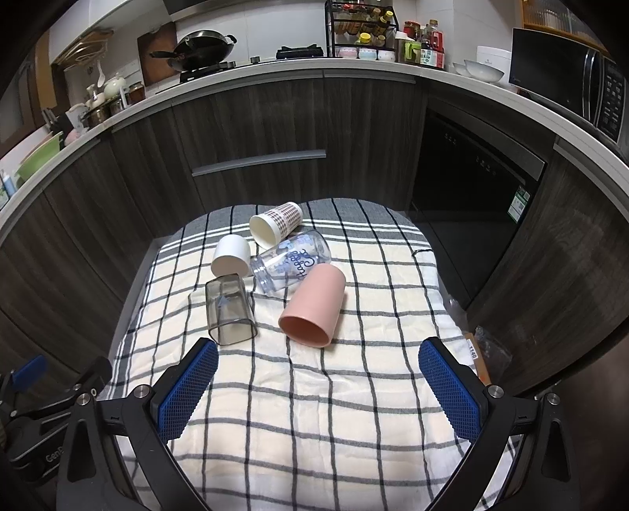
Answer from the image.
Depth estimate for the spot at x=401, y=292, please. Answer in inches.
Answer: 15
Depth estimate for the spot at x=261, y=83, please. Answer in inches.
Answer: 26
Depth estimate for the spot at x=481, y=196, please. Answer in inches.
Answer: 22
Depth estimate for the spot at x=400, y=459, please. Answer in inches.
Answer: 8
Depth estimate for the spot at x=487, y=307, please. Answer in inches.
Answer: 23
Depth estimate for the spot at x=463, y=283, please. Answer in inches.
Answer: 28
